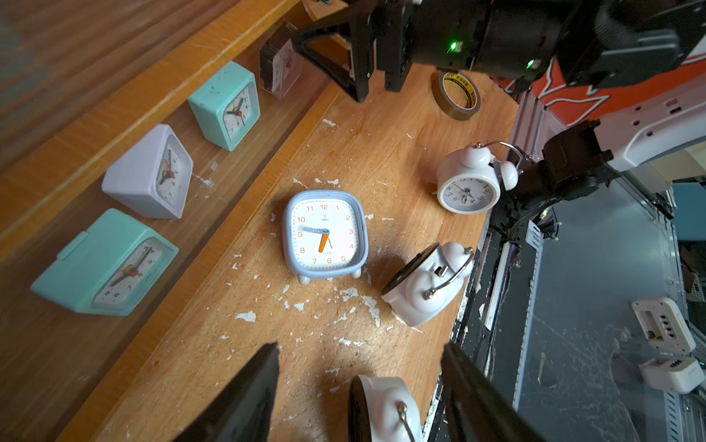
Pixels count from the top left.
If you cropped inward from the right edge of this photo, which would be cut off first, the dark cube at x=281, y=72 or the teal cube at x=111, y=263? The dark cube.
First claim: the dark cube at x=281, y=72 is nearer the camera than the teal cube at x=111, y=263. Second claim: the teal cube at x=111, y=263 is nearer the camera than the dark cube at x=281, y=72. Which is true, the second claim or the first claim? The second claim.
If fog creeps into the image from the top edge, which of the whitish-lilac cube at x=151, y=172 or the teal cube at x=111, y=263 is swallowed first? The whitish-lilac cube.
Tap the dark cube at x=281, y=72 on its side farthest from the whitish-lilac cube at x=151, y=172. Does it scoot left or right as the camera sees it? Left.
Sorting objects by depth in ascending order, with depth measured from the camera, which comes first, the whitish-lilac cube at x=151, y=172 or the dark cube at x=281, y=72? The whitish-lilac cube.
